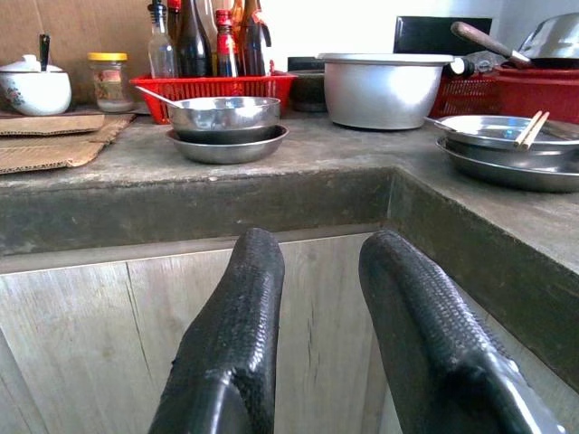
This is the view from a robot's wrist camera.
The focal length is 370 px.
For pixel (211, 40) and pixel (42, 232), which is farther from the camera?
pixel (211, 40)
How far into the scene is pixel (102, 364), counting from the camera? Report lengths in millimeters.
around 479mm
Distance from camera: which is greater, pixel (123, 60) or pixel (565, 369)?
pixel (123, 60)
